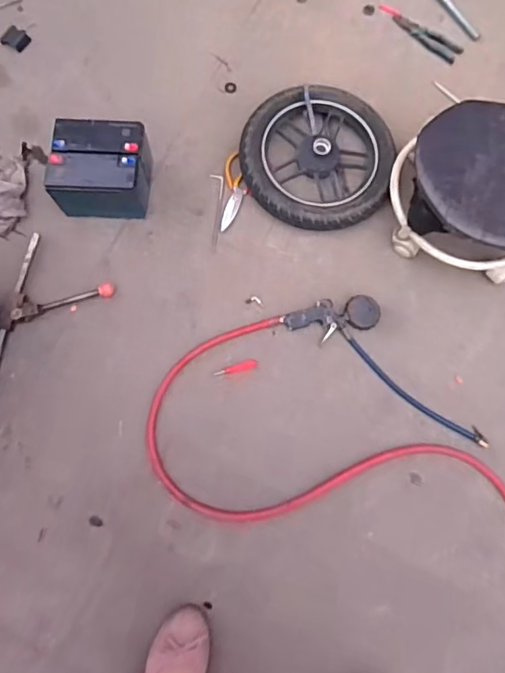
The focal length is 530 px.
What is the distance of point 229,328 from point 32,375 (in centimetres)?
39.6

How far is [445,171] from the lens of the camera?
0.959 m

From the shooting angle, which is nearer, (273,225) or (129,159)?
(129,159)

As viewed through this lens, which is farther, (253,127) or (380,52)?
(380,52)

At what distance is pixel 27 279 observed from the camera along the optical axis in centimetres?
108.3

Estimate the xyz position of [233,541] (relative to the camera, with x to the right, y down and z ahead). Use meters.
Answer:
(-0.035, 0.351, 1.076)

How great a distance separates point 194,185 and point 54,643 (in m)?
0.873

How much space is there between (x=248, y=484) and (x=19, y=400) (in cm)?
46.6

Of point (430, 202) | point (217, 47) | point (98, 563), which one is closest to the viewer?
point (430, 202)

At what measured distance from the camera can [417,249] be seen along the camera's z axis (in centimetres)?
111.4

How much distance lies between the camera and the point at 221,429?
1.101 metres

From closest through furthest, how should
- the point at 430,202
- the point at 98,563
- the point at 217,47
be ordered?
the point at 430,202, the point at 98,563, the point at 217,47

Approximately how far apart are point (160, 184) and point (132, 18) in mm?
460

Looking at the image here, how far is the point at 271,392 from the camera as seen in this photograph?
110.7cm

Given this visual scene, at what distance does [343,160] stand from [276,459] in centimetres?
65.1

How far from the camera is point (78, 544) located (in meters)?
1.054

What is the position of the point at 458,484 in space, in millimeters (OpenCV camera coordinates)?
(381, 253, 1077)

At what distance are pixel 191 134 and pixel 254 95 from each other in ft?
0.617

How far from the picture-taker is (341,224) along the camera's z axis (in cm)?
113.0

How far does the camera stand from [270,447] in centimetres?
110.0

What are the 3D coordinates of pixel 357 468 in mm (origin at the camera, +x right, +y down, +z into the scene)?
(198, 231, 1096)

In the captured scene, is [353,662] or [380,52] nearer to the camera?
[353,662]

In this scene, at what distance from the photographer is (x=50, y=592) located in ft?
3.423
